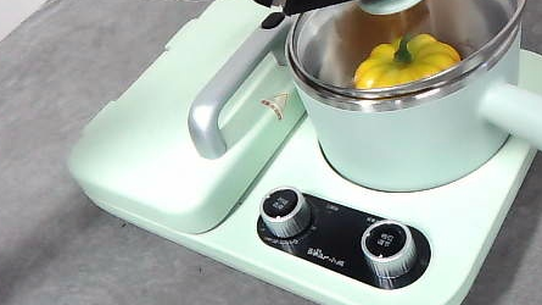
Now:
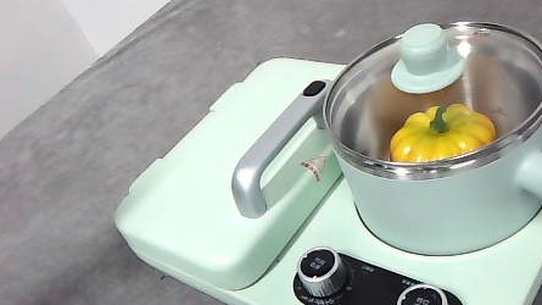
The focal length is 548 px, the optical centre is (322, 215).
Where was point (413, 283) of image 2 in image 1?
[377, 220]
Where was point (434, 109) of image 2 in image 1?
[398, 40]
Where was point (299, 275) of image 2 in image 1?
[262, 216]
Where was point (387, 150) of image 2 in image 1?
[352, 81]
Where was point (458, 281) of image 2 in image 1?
[423, 216]
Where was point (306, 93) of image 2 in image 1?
[264, 25]
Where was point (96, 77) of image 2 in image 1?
[45, 19]
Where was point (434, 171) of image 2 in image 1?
[398, 100]
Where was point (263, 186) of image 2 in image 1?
[222, 125]
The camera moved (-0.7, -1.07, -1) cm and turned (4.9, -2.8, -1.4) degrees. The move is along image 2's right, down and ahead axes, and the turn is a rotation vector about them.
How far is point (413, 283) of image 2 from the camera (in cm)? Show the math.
Match in image 1: (377, 220)
Lens distortion: small
With the camera's turn undone = (377, 220) rotated by (-4.9, 2.8, 1.4) degrees = (404, 269)
Shift in y = 269 - 283 = -14 px
Pixels from centre = 269 - 215 = 54 px
Depth = (focal length * move down - pixels from centre * move ahead) / shift = (548 * (-1.07) - 54 * (-1)) / (-14) = (-586.36 - (-54)) / (-14) = -532.36 / (-14) = 38.0 cm
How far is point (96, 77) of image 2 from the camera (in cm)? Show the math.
Match in image 1: (45, 19)
Lens distortion: small
With the camera's turn undone = (45, 19) rotated by (-4.9, 2.8, 1.4) degrees = (89, 68)
Shift in y = 68 - 77 = -9 px, too small to triangulate
Depth by eye ≈ 89.9 cm
